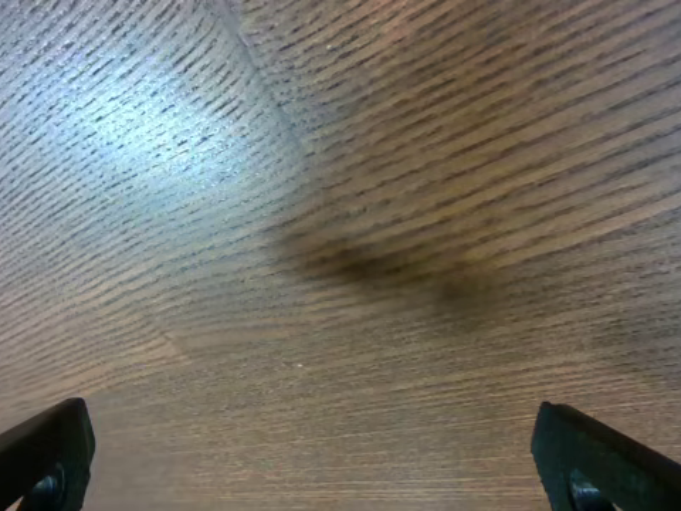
The spot at column 395, row 348 is how far from the camera?
1. 0.124 m
2. 0.074 m
1. 0.124 m

How much farther than the spot at column 241, row 222 is the spot at column 162, row 332 from the camera?
1. 0.015 m
2. 0.032 m
2. 0.032 m

Give me the range from the camera to the spot at column 345, row 349.
1. 0.129 m
2. 0.215 m
3. 0.077 m
1. 0.129 m

Compute the depth of the spot at column 37, row 121 in camera coordinates.
1. 0.175 m
2. 0.115 m
2. 0.115 m

Which object lies further away from the lens, the spot at column 643, row 91 or the spot at column 247, row 348?
1. the spot at column 247, row 348
2. the spot at column 643, row 91
1. the spot at column 247, row 348

Based on this photo, what's the distance between the spot at column 247, row 348 and the spot at column 241, row 222?
1. 0.045 m
2. 0.014 m
3. 0.025 m
4. 0.008 m
1. 0.045 m

